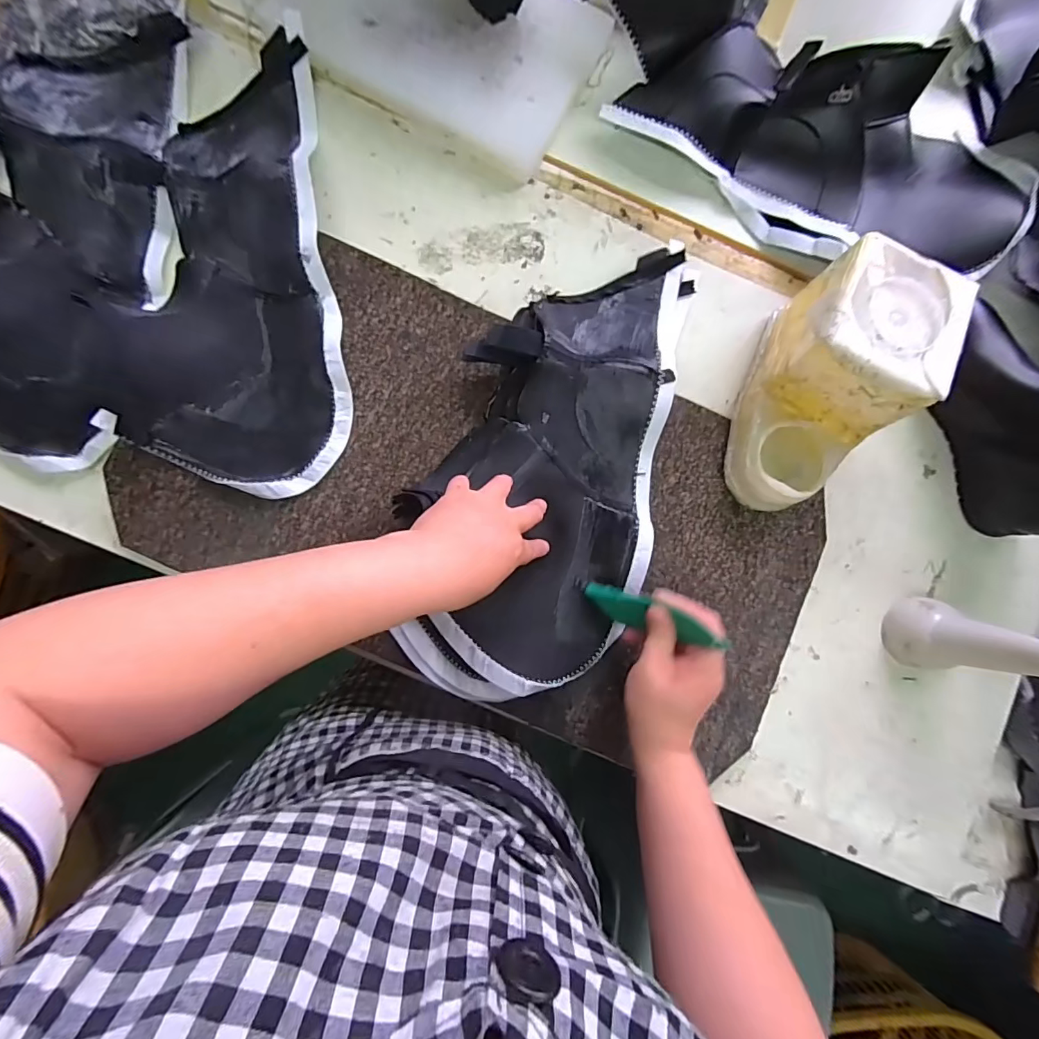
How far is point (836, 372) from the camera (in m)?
0.362
